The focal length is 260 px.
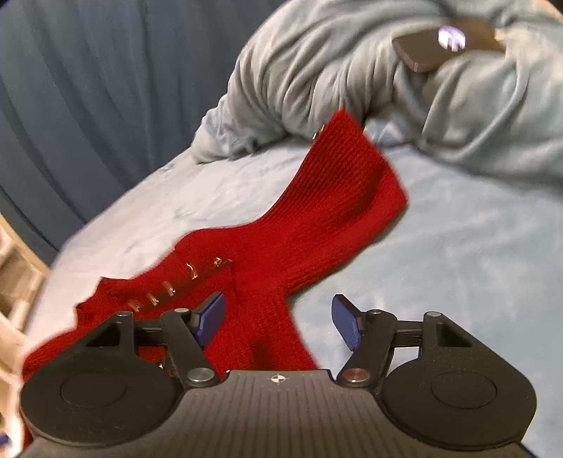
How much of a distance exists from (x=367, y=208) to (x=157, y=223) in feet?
1.689

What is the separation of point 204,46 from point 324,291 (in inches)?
48.99

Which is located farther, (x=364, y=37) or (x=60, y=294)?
(x=60, y=294)

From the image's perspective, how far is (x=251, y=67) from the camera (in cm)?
46.4

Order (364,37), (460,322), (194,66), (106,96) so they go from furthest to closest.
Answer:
(194,66), (106,96), (364,37), (460,322)

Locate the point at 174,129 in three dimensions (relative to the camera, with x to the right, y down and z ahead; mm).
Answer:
(-477, -498, 1066)

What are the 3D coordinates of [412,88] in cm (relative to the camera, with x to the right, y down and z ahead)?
(18.0, -20.3, 28.2)

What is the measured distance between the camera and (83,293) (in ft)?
1.760

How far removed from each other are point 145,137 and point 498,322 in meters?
1.288

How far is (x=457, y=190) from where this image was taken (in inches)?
10.70

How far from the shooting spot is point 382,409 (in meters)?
0.046

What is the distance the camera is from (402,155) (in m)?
0.372

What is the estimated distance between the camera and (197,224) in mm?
503

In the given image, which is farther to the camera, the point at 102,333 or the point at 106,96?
the point at 106,96

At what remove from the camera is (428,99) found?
27.5 centimetres

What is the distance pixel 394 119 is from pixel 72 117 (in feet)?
4.004

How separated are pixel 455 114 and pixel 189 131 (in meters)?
1.119

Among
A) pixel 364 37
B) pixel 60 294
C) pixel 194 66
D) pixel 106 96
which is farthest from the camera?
pixel 194 66

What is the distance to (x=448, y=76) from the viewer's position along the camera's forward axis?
231 mm

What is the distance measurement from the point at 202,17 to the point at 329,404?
142.2cm

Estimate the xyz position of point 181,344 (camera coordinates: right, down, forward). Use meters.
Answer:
(-0.030, 0.032, 0.072)

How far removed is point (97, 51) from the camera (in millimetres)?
726

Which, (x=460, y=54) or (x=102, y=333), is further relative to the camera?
(x=460, y=54)
